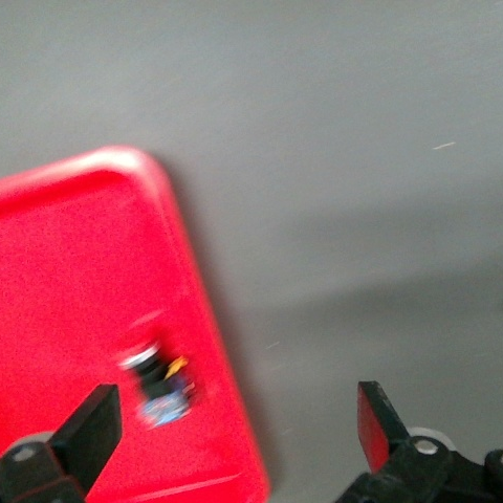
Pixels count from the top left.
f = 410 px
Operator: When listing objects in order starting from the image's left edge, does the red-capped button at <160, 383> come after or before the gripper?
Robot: before
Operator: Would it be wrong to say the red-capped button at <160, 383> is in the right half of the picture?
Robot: yes
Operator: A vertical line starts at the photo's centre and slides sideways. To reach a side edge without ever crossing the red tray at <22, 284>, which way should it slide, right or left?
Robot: right
